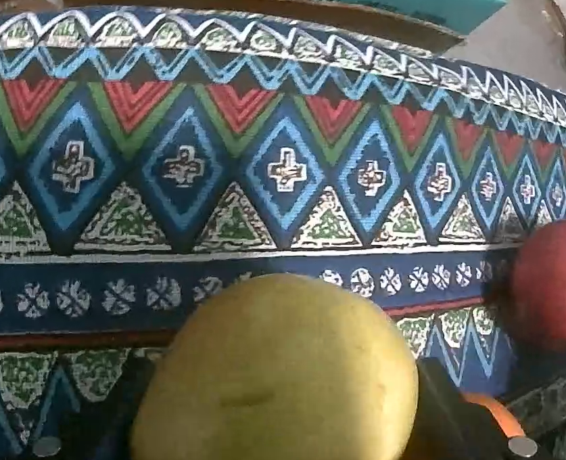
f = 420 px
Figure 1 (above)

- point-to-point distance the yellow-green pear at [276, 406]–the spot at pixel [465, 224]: 5.6 inches.
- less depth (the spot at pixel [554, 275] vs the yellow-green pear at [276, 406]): The yellow-green pear at [276, 406].
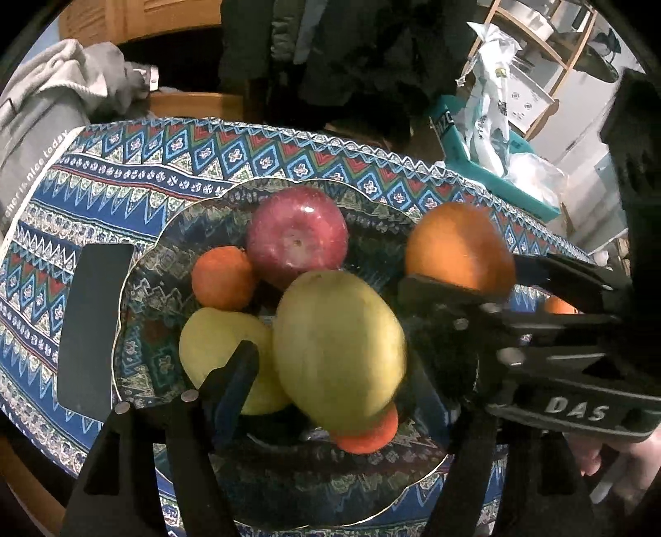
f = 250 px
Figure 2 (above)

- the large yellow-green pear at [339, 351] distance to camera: 3.4 inches.
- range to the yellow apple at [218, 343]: 4.8 inches.
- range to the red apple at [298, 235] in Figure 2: 6.0 inches.
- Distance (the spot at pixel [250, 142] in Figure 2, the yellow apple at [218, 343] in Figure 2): 8.2 inches.
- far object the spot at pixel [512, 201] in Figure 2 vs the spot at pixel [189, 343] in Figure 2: The spot at pixel [512, 201] in Figure 2.
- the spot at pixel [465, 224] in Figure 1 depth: 7.1 inches.
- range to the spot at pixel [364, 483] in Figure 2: 5.7 inches.
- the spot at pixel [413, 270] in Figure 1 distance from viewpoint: 6.5 inches.
